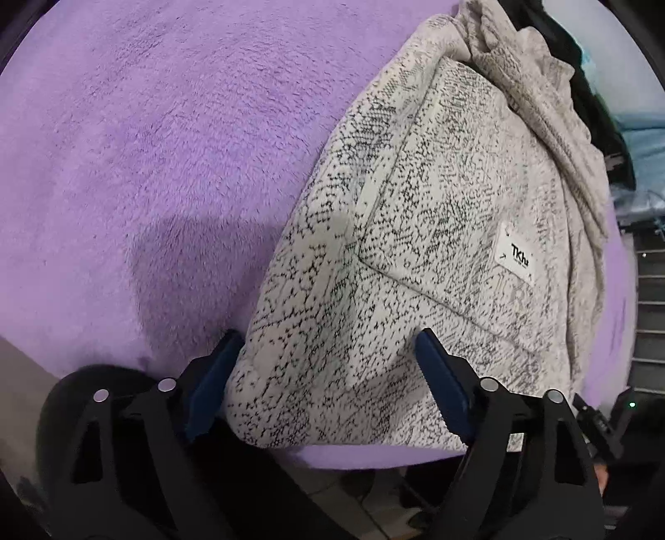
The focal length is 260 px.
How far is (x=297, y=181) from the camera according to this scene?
0.331 feet

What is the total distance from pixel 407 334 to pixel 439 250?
0.044 meters

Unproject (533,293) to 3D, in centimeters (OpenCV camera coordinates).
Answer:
(15.1, 1.5, 14.9)

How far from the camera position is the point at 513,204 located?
146 mm

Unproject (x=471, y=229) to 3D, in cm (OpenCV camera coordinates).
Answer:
(7.7, -2.4, 12.6)

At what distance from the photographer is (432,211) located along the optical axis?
0.115m

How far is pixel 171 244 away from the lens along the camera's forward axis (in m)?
0.083

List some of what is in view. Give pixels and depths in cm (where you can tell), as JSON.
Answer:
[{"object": "rack", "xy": [648, 311]}, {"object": "purple bed cover", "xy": [145, 146], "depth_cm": 7.7}, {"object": "floor", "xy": [374, 490]}, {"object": "white-and-black speckled knit jacket", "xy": [436, 232], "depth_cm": 11.7}, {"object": "small white label", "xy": [515, 259], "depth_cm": 14.3}]

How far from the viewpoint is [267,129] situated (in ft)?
0.316

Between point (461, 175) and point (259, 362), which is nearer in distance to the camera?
point (259, 362)

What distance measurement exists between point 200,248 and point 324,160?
5.8cm

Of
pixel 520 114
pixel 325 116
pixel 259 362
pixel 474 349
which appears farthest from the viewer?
pixel 520 114

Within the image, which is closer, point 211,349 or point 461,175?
point 211,349

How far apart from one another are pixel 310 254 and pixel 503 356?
0.480ft

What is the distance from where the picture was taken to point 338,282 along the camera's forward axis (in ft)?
0.312

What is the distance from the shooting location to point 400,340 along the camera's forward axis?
0.113m

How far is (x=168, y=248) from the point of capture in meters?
0.083

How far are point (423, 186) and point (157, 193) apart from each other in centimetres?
11.7
